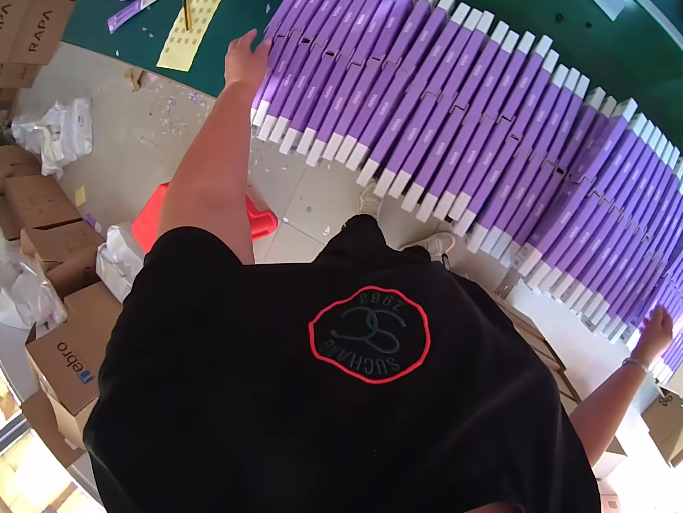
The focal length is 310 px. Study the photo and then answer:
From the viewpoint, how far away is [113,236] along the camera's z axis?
143.1 centimetres

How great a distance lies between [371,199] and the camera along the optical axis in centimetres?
122.0

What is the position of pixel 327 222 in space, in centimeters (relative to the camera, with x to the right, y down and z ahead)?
(-6.0, -14.7, 132.8)

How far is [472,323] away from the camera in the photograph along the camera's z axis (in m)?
0.22

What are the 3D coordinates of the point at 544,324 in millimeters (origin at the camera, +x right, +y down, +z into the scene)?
(990, 348, 1261)

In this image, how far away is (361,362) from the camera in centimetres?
17.8

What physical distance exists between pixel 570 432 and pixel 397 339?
0.784 ft

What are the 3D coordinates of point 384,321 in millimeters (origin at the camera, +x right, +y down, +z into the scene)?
(29, 44, 209)

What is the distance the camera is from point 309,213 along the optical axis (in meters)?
1.34

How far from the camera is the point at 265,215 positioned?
134.6 centimetres

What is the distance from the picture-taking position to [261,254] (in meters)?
1.41

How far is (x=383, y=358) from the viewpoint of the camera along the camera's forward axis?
0.18 meters

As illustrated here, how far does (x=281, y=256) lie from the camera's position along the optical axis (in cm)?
139.5
